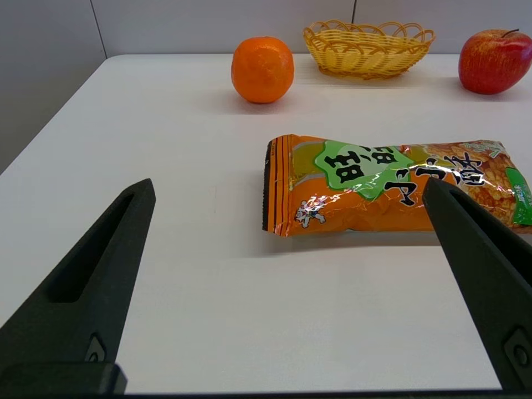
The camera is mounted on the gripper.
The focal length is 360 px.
Prompt: Quick check: width of the orange at [262, 68]?
(1) 163mm (2) 50mm (3) 110mm (4) 74mm
Response: 4

